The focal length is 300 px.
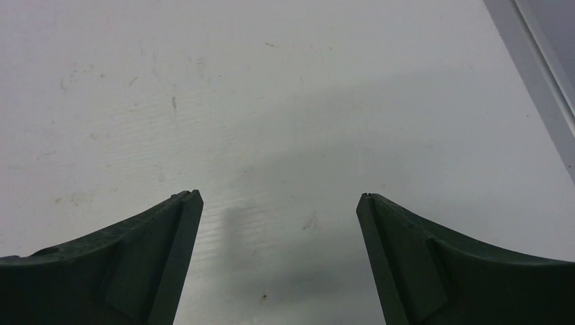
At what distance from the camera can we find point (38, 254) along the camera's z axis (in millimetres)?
69

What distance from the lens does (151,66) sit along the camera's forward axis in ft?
0.732

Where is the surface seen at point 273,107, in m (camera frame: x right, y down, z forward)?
(-0.008, -0.040, 0.213)

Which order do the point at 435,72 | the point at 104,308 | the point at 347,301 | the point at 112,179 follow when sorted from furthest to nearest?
the point at 435,72, the point at 112,179, the point at 347,301, the point at 104,308

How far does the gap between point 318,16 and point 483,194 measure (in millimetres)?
179

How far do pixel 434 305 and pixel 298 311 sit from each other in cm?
11.5

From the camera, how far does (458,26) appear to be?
9.10 inches

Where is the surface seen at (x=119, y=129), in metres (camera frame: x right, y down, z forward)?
(-0.119, -0.023, 0.210)

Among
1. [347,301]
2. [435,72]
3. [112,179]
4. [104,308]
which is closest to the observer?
[104,308]

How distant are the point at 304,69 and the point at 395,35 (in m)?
0.078

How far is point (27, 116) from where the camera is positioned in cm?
21.3

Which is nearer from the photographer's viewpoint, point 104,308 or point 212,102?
point 104,308

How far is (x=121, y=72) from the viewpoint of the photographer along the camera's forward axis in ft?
0.729

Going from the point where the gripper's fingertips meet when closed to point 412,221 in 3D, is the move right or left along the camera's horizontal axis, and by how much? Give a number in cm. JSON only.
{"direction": "right", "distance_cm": 4.7}

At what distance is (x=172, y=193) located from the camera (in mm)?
197

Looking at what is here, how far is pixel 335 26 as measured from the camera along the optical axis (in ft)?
0.762

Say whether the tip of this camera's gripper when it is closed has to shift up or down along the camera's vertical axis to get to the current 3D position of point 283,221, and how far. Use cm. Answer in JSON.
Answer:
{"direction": "down", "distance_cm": 2.1}

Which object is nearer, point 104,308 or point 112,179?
point 104,308

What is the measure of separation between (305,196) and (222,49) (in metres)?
0.130

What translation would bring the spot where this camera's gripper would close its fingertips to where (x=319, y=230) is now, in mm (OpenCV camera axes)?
(25, 26, 41)

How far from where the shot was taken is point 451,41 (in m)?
0.228

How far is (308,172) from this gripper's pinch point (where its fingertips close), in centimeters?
5.5

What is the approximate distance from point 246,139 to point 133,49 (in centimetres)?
11.8

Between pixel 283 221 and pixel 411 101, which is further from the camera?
pixel 411 101

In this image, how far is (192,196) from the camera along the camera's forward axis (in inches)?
5.59

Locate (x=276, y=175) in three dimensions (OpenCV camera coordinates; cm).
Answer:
(-0.6, 0.9, 20.0)

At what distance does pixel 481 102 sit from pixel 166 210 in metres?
0.223
